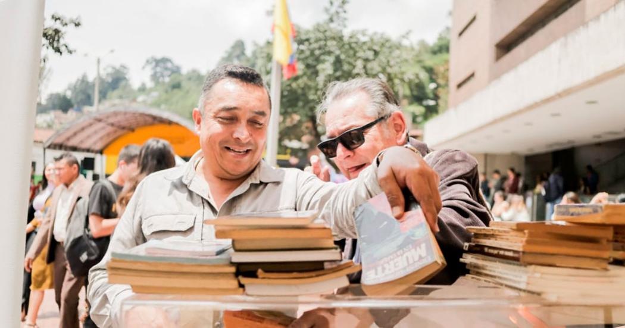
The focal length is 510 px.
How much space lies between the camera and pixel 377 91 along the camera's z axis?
7.97 ft

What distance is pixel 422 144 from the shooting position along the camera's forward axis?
2479 mm

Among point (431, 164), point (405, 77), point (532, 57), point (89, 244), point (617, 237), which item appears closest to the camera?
point (617, 237)

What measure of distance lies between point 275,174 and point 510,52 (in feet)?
52.9

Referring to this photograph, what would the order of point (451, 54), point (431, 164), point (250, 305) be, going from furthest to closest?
1. point (451, 54)
2. point (431, 164)
3. point (250, 305)

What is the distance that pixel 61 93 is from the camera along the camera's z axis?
578 centimetres

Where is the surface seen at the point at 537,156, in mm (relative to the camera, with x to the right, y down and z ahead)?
(10377, -329, 23703)

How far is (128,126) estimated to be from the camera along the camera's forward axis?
42.2 feet

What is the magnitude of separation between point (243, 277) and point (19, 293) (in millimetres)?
857

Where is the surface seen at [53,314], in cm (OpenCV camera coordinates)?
(-320, 186, 638)

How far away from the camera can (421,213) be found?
128 centimetres

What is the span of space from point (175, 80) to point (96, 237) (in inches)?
1231

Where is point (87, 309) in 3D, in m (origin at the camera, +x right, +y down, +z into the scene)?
(-1.87, 1.21, 4.28)

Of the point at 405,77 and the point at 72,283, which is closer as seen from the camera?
the point at 72,283

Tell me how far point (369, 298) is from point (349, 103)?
4.15ft

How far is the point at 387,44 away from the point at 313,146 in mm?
6515

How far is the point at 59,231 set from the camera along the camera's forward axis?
490 centimetres

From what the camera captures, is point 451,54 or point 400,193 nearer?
point 400,193

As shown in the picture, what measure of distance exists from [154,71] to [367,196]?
1179 inches

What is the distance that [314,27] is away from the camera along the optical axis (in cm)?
2648

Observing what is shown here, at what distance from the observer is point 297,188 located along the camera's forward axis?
202 cm

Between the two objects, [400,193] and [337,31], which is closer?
[400,193]

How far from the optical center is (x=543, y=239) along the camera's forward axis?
1.40m
